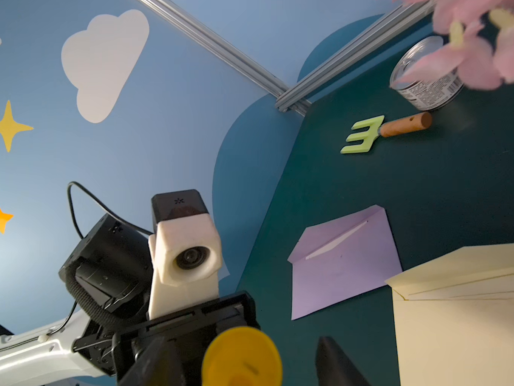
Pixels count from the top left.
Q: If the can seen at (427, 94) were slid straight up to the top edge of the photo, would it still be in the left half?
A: No.
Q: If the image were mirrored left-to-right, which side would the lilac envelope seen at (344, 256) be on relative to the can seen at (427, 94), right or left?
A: Right.
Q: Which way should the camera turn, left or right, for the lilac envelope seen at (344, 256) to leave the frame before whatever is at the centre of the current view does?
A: Left.
